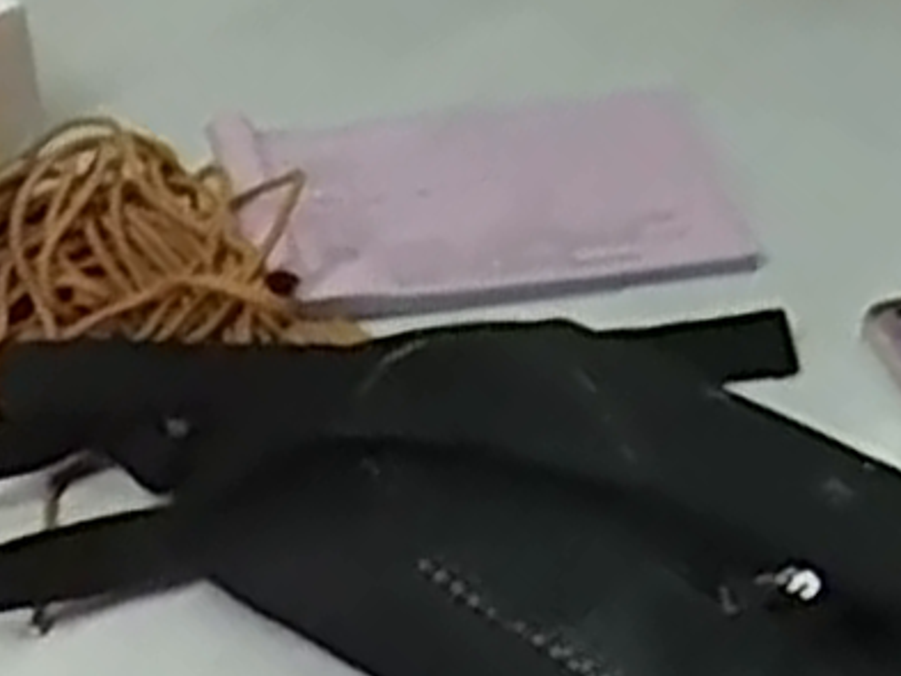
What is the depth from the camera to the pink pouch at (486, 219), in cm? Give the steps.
Opposite edges: (241, 226), (737, 191)
True size across the view: about 19.4 cm
Size in pixels = sqrt((737 - 241)^2 + (226 - 191)^2) = 497 px
Focal length: about 1800 px
Distance = focal length * true size / size in pixels = 1800 * 19.4 / 497 = 70.3 cm
